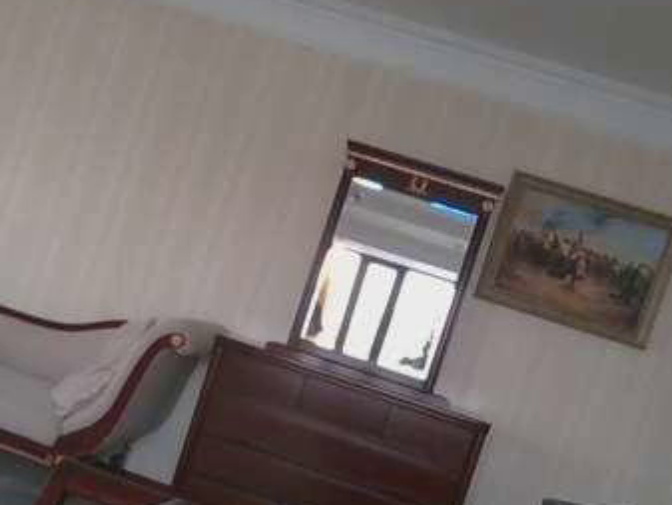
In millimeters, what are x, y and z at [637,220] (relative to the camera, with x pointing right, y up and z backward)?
(1297, 132, -3440)

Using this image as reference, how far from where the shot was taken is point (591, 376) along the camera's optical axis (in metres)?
3.381

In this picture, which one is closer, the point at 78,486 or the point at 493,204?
the point at 78,486

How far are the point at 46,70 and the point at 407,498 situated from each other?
248.9cm

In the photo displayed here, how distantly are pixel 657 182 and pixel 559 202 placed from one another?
0.426 meters

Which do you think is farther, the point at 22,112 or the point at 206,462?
the point at 22,112

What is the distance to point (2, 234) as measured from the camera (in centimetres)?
359.3

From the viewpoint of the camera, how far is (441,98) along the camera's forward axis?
11.664ft

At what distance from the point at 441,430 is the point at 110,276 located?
1639 mm

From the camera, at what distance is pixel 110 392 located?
282.6 cm

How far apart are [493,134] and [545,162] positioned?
0.256 meters

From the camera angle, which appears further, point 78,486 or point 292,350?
point 292,350

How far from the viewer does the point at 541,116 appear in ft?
11.545

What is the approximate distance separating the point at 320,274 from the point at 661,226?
1486 millimetres

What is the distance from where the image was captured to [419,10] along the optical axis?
339.6cm

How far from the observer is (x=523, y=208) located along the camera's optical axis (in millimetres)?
3473

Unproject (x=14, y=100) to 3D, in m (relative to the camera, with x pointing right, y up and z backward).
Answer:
(-1.475, 0.689, -3.657)

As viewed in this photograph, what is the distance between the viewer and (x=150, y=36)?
365.7 centimetres

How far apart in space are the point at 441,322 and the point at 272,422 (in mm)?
887

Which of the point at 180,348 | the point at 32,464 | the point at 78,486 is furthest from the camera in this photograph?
the point at 32,464

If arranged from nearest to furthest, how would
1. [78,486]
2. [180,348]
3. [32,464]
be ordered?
[78,486], [180,348], [32,464]

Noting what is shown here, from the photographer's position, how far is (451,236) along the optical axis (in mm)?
3455

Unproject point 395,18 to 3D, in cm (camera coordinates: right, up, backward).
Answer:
(25.8, 100.8, -355.0)
